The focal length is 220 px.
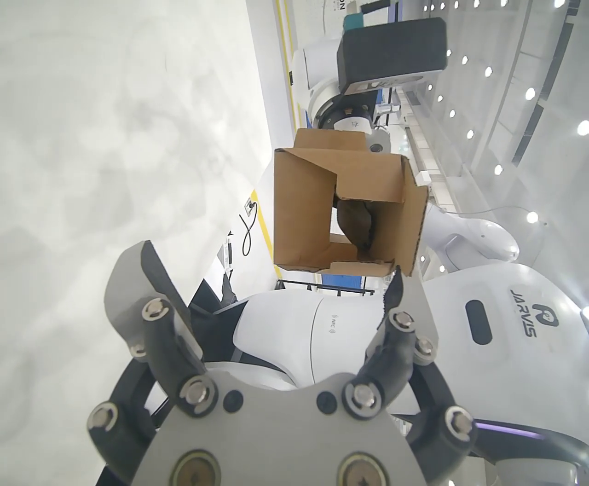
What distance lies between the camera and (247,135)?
0.532 metres

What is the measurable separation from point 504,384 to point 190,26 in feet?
2.155

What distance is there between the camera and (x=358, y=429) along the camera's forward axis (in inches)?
2.02

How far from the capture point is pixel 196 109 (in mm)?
352

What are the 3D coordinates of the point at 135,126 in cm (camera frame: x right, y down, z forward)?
(-17.5, -14.4, 25.3)

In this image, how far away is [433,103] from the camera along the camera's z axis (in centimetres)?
580.0

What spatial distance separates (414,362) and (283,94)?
3.032 m

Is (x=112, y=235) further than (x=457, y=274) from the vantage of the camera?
No

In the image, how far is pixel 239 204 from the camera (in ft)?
1.739

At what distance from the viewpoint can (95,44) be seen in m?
0.197

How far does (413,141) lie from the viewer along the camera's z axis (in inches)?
229.23

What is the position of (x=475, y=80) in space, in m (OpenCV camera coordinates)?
(4.201, -3.600, 4.343)

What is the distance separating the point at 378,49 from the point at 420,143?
7.252 meters

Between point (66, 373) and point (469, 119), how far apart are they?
6956 mm

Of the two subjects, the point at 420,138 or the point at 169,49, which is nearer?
the point at 169,49

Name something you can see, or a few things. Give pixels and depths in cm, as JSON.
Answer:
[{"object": "carton", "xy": [313, 203], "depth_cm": 13.6}]

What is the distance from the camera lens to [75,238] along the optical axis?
20.5cm

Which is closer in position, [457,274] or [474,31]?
[457,274]
